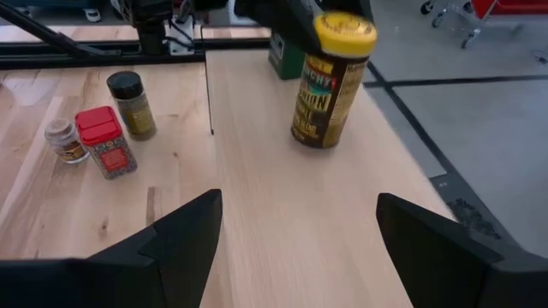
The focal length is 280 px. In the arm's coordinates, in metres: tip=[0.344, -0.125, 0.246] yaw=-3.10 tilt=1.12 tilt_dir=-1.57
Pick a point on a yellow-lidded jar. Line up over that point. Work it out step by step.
Yellow-lidded jar: at (330, 81)
Spot straight below the gripper: (277, 293)
Offset right in the image ≈ 0.034 m
Offset up in the image ≈ 0.132 m
Image right, in the arm's axes = (cos(yaw), sin(yaw)) = (cos(-3.10), sin(-3.10)) = (-0.999, -0.042)
Image up, in the arm's axes = (-sin(yaw), cos(yaw)) = (0.042, -0.999)
Move = offset right × image right + offset up × image up = 0.034 × (-0.999, -0.042) + 0.132 × (0.042, -0.999) = (-0.028, -0.133) m
Goal = tip + move = (0.344, -0.125) + (-0.028, -0.133) = (0.316, -0.258) m
Distance to move = √((-0.028)² + (-0.133)²) = 0.136 m
Already lined up (within 0.02 m)? 0.136 ≥ 0.02, so no
